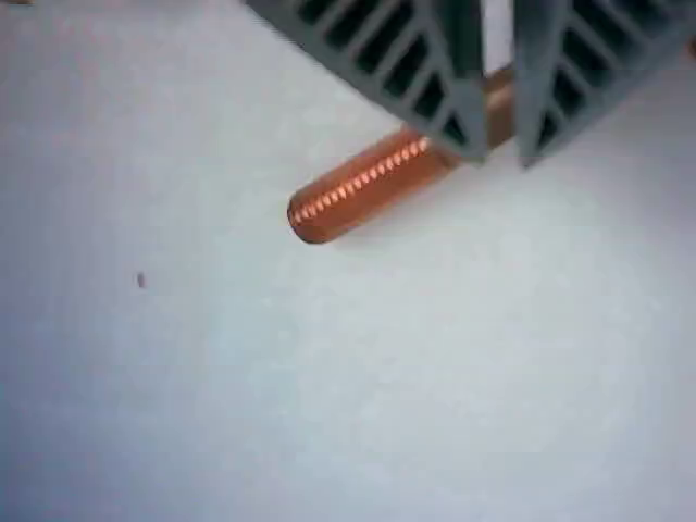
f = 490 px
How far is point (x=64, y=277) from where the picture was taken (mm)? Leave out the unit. 157
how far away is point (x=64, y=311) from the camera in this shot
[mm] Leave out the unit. 155
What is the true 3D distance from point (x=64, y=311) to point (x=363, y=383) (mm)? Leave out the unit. 98
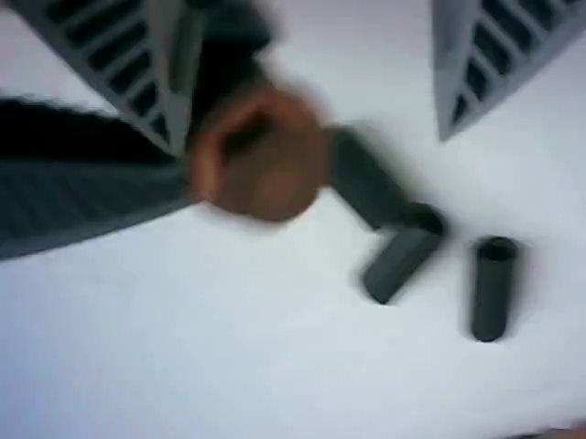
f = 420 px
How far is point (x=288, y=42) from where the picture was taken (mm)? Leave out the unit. 361
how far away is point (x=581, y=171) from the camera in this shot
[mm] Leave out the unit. 348
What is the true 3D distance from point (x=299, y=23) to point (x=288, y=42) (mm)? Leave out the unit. 21
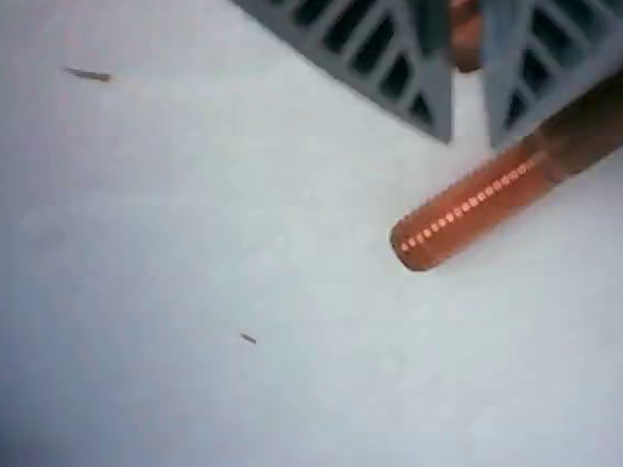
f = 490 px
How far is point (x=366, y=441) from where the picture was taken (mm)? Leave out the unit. 161
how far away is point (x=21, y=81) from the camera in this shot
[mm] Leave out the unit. 185
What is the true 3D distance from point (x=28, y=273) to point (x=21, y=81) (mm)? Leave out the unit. 75
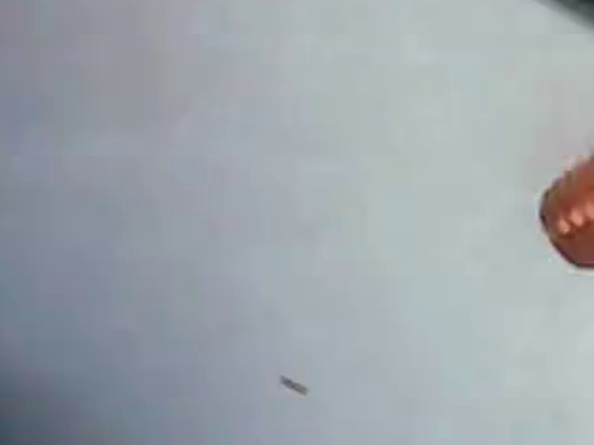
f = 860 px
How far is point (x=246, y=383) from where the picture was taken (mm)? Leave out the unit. 171
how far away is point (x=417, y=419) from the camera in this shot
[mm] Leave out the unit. 169
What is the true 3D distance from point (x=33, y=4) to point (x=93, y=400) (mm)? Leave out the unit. 88
